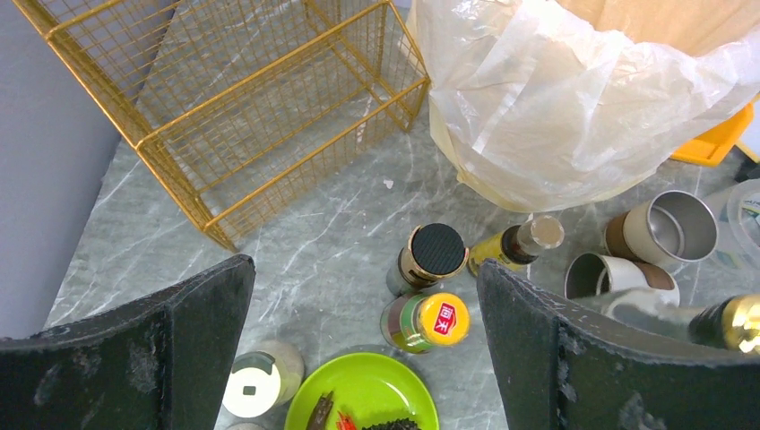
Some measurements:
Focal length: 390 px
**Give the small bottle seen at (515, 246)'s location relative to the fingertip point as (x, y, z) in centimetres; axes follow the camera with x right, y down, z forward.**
(12.6, 0.8, 18.9)

